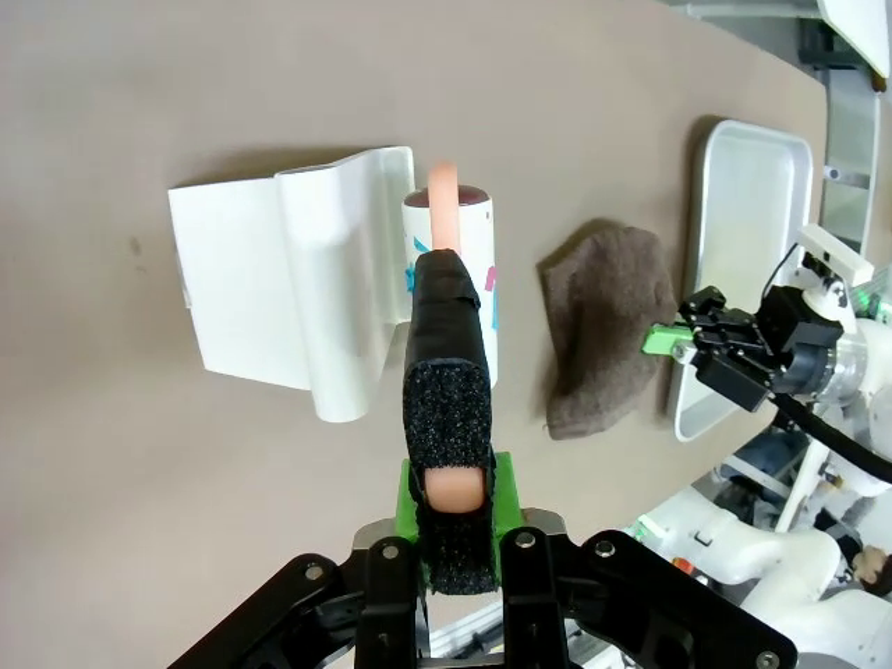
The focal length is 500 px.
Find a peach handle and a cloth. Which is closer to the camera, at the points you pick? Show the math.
Peach handle: pixel (443, 190), depth ≈ 16.0 cm
Cloth: pixel (602, 328), depth ≈ 37.8 cm
Compare the depths: 16.0 < 37.8
Closer: peach handle
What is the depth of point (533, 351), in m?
0.398
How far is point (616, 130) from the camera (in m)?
0.364
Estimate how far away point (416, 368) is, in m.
0.107
